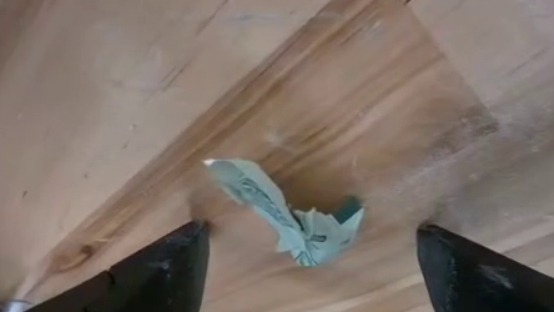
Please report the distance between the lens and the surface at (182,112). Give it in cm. 8.2 cm
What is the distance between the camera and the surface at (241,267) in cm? 12.1 cm
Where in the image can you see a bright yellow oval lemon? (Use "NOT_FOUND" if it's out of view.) NOT_FOUND
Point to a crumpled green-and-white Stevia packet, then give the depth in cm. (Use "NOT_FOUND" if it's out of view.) (288,212), 9.8 cm
